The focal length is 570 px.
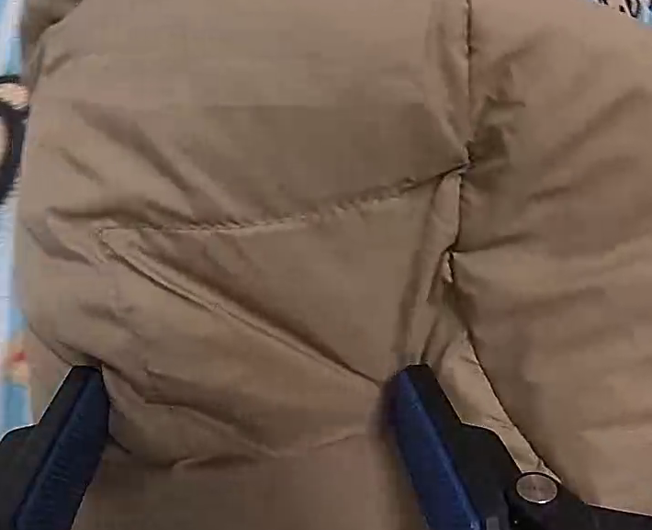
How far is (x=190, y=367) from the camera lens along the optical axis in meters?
0.11

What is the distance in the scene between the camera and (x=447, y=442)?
0.10 metres

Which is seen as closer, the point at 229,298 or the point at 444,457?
the point at 444,457

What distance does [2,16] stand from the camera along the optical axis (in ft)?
0.57

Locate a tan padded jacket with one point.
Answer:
(340, 173)

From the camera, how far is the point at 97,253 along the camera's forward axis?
0.11 meters

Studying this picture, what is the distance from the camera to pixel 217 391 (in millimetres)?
114

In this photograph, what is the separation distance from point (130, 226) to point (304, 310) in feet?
0.13

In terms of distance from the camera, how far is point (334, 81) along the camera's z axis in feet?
0.36

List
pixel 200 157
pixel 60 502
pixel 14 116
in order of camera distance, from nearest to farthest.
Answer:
pixel 60 502
pixel 200 157
pixel 14 116

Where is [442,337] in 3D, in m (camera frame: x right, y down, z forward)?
(0.029, 0.018, 0.138)

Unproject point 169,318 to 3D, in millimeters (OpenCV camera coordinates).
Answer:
(-31, 11, 110)

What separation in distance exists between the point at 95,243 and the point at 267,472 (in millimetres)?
63

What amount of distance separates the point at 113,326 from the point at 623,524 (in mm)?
102

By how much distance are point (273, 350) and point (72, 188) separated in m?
0.06

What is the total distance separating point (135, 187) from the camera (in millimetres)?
110

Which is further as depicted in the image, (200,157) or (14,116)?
(14,116)

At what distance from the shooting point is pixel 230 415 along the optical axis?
0.12 meters
